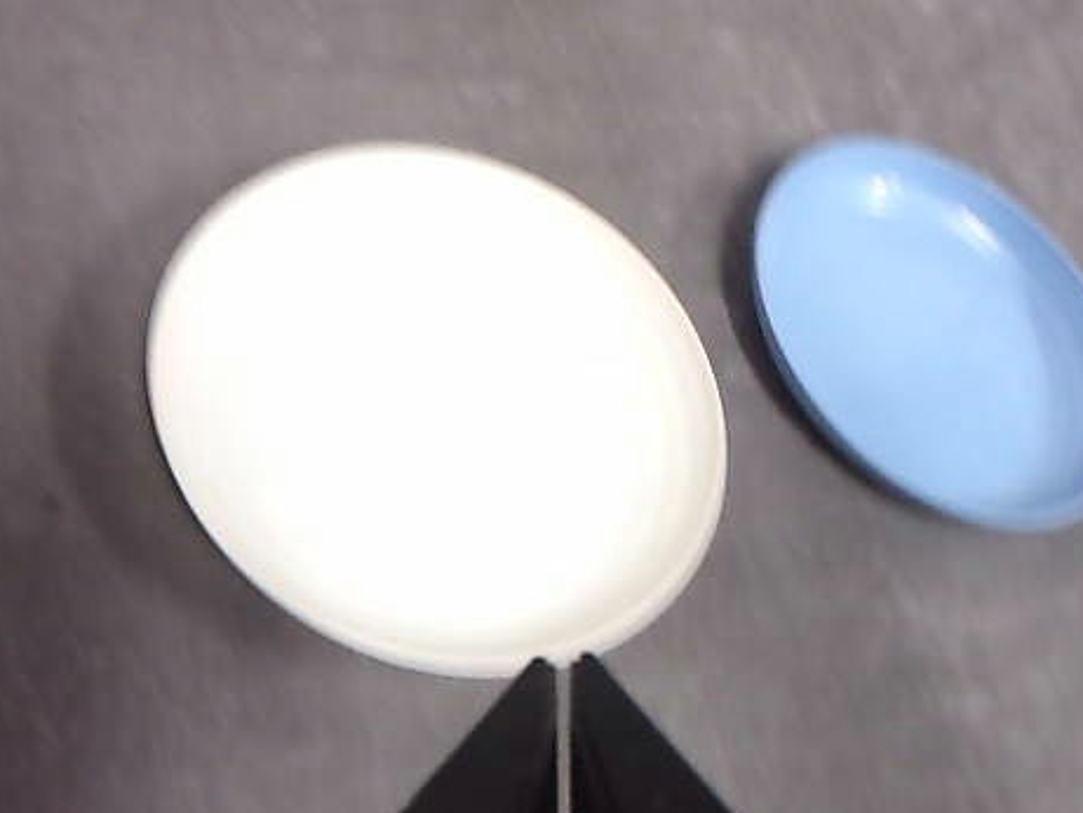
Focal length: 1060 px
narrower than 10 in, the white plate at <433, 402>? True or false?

True

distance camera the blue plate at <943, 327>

0.507 m

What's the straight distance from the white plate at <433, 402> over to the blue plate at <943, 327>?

0.259 m

